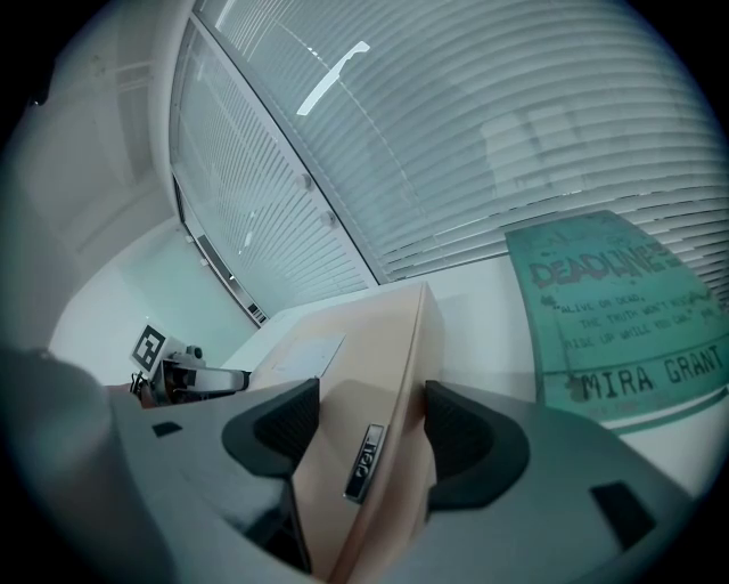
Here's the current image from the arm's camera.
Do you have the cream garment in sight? No.
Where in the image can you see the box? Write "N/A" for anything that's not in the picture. x=366, y=354
